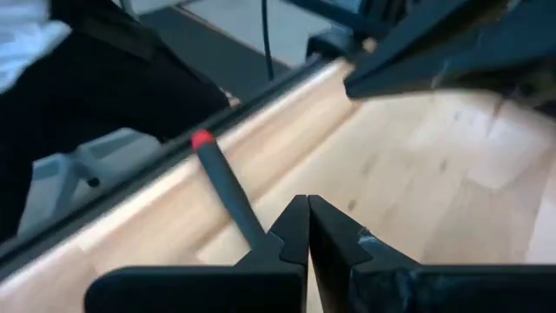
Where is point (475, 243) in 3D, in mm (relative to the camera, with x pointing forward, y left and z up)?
(162, -115, -50)

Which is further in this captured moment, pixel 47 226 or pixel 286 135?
pixel 286 135

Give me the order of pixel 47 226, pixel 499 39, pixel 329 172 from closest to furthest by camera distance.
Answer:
pixel 499 39
pixel 47 226
pixel 329 172

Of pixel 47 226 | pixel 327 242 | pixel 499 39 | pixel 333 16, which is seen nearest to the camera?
pixel 327 242

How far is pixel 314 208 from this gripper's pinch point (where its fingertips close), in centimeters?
1.7

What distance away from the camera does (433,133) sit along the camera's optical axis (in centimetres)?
22.4

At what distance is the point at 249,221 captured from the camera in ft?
0.502

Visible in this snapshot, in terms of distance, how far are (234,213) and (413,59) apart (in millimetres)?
115

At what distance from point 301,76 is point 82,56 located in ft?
0.868

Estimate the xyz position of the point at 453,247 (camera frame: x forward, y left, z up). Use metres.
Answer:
(0.160, -0.101, -0.052)

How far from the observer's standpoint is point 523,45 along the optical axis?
0.090 m

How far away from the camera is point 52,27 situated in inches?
12.45

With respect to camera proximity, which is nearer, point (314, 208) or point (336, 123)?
point (314, 208)

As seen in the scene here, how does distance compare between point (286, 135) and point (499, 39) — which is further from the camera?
point (286, 135)

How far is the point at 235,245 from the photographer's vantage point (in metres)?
0.150

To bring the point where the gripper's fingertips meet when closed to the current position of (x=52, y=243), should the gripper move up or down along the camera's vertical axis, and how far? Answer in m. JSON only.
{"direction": "down", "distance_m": 0.025}

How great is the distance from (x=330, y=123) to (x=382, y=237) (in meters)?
0.097

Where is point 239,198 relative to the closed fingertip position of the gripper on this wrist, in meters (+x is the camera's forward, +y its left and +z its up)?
(0.052, 0.033, -0.005)

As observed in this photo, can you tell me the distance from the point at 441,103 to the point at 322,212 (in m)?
0.222

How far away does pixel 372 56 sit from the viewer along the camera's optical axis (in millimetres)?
121

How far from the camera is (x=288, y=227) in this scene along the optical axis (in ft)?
0.253

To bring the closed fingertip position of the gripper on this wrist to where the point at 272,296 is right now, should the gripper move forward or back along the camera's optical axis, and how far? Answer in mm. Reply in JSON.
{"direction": "back", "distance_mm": 74}

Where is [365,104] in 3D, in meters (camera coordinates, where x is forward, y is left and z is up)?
(0.241, -0.074, 0.046)

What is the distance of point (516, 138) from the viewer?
0.228 meters

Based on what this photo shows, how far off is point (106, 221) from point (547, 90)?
204 millimetres

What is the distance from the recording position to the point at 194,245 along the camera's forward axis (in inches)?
5.81

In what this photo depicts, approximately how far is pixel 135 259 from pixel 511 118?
30.9 cm
